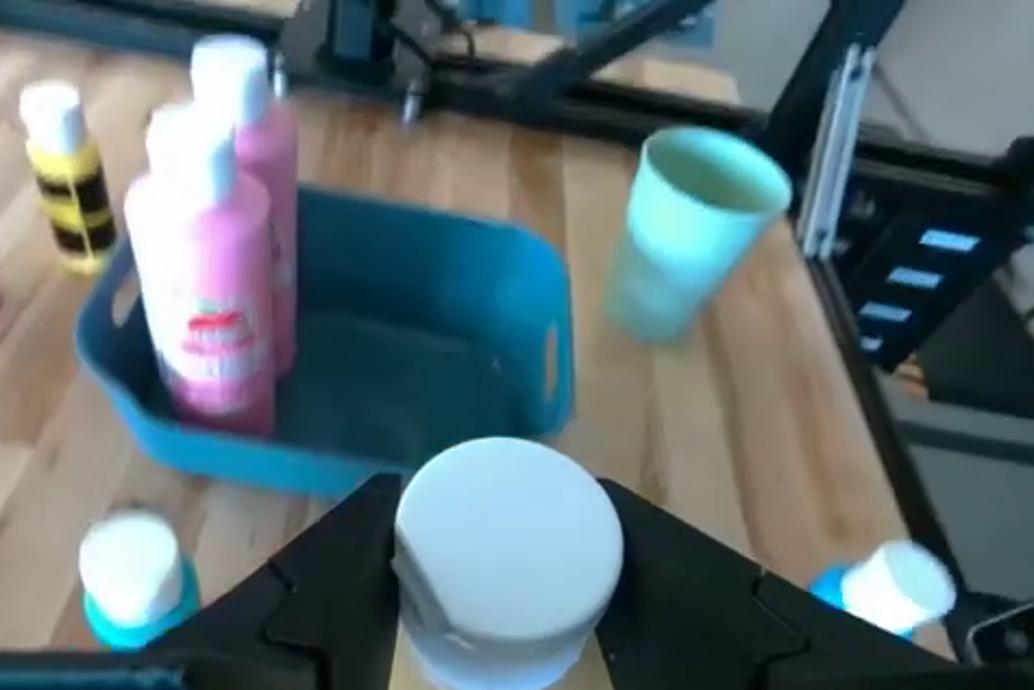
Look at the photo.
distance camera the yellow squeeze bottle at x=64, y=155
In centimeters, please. Close to 34.9 cm.
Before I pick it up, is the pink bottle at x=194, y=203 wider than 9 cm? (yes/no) no
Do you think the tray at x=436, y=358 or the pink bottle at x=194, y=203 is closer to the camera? The pink bottle is in front.
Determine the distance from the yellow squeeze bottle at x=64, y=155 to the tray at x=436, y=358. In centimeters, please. Roughly 21.6 cm.
